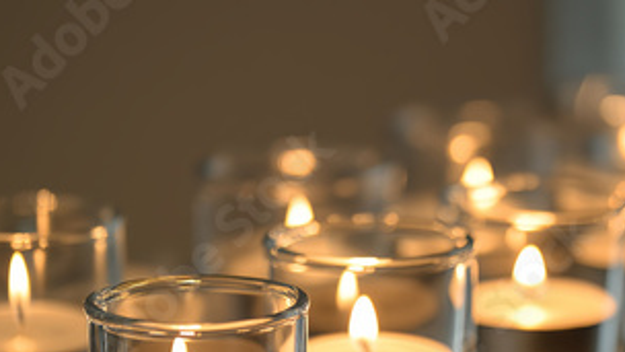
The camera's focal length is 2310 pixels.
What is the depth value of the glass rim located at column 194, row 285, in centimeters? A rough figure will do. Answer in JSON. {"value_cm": 56}
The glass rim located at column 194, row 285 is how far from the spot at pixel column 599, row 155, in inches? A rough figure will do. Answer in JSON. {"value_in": 10}
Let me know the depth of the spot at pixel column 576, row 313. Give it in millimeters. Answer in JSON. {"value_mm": 645}
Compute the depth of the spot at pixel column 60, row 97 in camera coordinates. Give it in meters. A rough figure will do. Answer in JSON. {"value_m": 0.69}
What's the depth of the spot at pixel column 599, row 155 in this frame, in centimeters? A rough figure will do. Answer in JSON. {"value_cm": 78}
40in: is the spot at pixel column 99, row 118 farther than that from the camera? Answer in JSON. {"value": false}
